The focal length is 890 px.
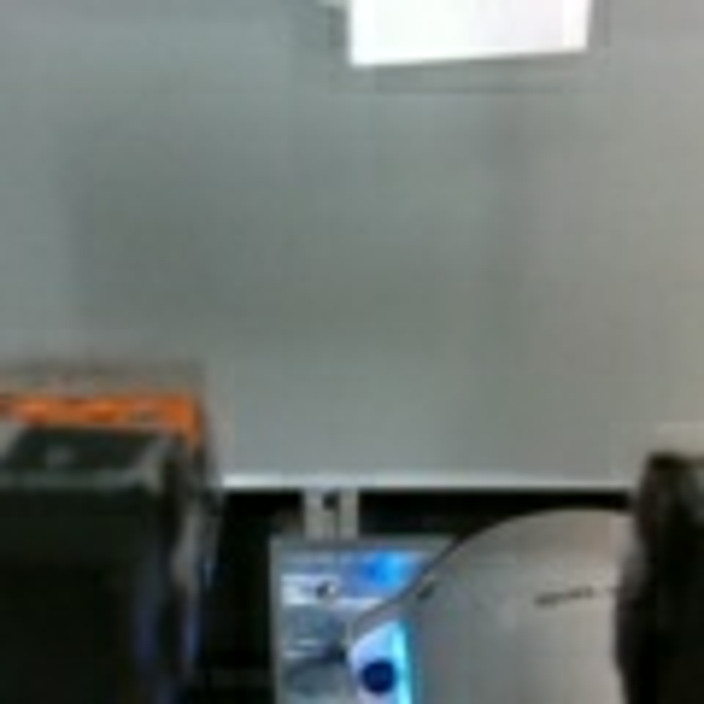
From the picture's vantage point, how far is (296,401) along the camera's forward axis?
0.22m

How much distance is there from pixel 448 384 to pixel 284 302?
0.148 feet

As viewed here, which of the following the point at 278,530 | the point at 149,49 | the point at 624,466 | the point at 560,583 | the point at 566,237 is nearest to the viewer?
the point at 149,49

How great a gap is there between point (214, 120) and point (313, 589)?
0.24 m

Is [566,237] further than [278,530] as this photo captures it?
No

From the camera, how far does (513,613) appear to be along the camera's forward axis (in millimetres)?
335

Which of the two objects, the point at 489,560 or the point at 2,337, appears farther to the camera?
the point at 489,560

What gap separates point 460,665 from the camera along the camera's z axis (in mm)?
336

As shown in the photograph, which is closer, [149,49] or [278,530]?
[149,49]

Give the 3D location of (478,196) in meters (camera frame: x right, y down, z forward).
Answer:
(0.022, -0.041, 0.197)

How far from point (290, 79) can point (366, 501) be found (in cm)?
23.1

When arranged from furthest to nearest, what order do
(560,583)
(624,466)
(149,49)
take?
(560,583), (624,466), (149,49)

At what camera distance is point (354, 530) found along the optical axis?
1.250 ft

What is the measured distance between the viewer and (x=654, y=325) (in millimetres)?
213

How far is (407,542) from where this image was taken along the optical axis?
380 mm

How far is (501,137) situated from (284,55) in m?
0.05

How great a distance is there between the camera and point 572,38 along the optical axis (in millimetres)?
162

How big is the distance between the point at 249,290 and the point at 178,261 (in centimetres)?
1.7

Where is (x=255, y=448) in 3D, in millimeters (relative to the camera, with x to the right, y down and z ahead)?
(-32, 18, 226)

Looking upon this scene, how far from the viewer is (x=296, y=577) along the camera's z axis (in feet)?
1.25

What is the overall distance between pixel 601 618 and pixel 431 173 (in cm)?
19.9

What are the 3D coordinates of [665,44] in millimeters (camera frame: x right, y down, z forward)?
(58, -69, 185)

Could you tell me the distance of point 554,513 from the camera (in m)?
0.36
